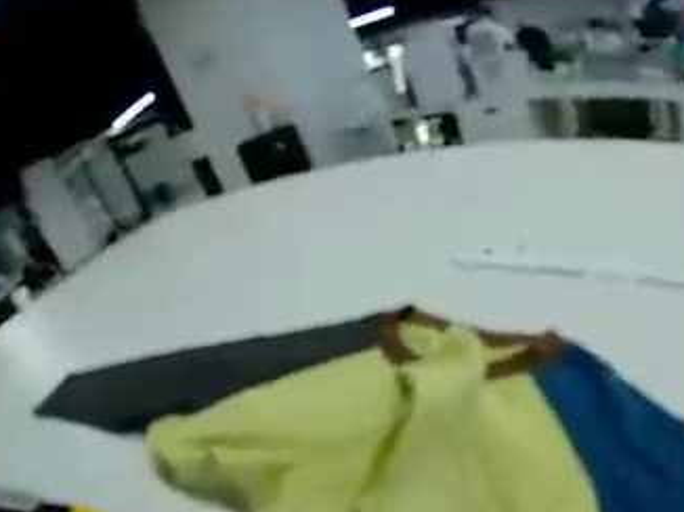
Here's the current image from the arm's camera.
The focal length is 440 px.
From the viewpoint, the spot at pixel <399, 231> is farther than the spot at pixel <533, 217> by approximately 8.1 cm.
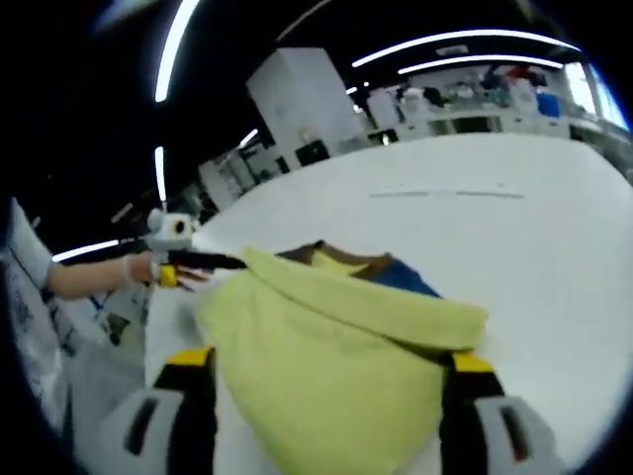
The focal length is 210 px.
From the viewpoint, the spot at pixel <489, 197> is farther than the yellow garment at pixel <336, 366> by approximately 8.6 cm.
